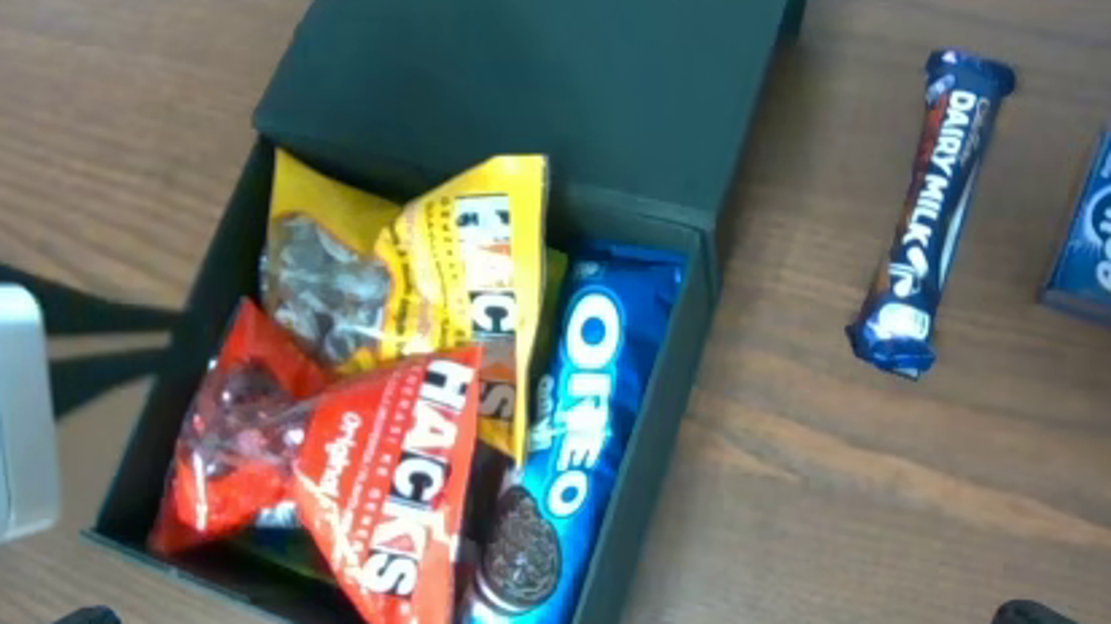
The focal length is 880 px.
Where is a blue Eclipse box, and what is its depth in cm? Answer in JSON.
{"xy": [1109, 275], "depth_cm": 33.4}
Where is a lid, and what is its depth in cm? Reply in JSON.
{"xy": [547, 9], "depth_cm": 35.4}
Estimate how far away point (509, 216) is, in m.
0.319
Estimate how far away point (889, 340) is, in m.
0.342
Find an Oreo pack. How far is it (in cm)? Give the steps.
Location: (620, 286)
Endpoints: (529, 449), (616, 478)
Apparent size = sqrt((616 - 529)^2 + (478 - 449)^2) = 92 px
Real size ≈ 3.4 cm
Distance = focal length * real size / apparent size = 880 * 3.4 / 92 = 32.5 cm
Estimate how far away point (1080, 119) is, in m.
0.375
